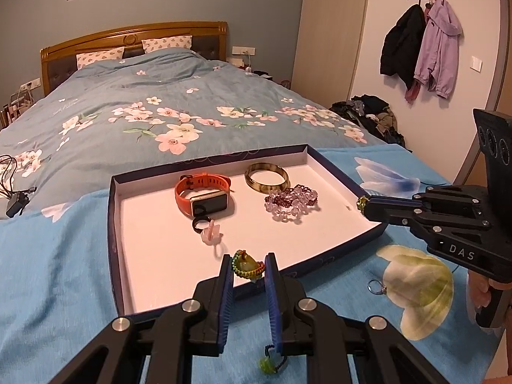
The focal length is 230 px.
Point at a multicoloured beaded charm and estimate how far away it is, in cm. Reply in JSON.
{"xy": [246, 264], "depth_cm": 11.8}
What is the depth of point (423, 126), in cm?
123.7
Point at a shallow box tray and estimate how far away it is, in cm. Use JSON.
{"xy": [115, 230], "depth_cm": 20.8}
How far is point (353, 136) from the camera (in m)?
0.74
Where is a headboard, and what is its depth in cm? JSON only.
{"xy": [132, 39], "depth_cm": 147.4}
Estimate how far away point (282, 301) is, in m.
0.08
